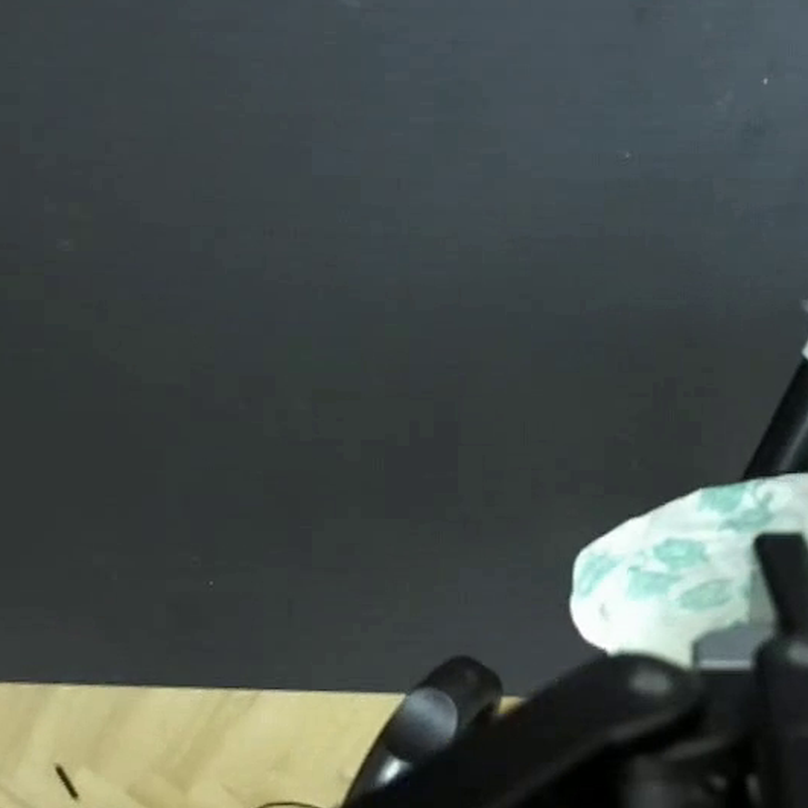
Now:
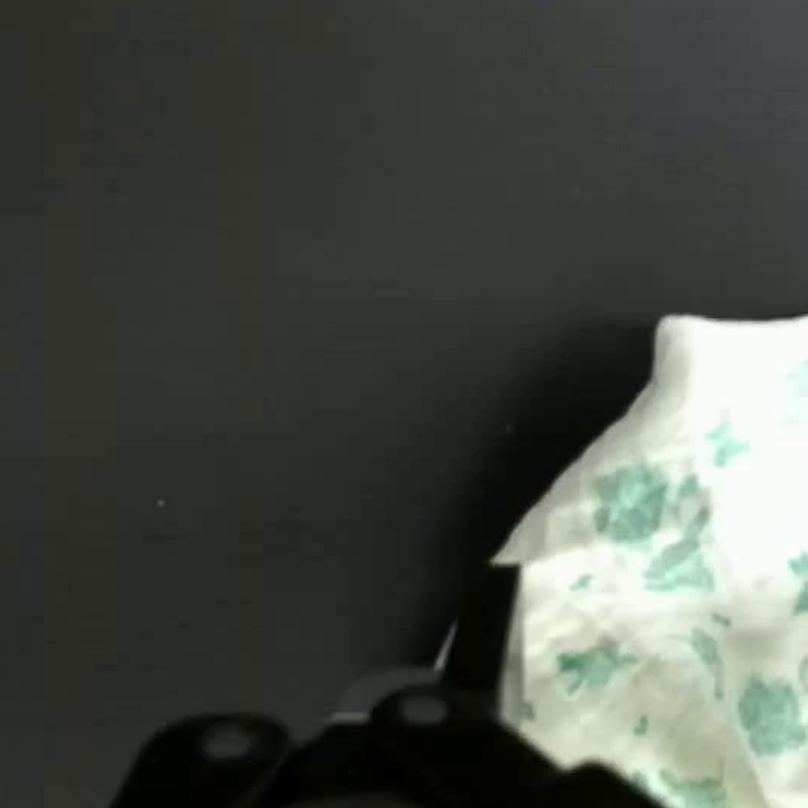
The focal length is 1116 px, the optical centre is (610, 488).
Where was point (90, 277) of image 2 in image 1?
out of view
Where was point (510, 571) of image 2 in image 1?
on the gripper
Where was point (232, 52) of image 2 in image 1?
out of view
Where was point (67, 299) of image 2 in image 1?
out of view
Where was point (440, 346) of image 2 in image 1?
out of view
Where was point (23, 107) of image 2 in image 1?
out of view
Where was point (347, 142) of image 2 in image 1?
out of view
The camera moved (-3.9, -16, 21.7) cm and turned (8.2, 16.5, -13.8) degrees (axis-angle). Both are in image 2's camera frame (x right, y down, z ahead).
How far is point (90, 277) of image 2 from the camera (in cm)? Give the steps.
Match in image 1: out of view, so can't triangulate
Estimated depth ≈ 19.8 cm
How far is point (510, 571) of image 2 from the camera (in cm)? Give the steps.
Match in image 1: it moves with the camera, so can't triangulate
Estimated depth ≈ 15.3 cm
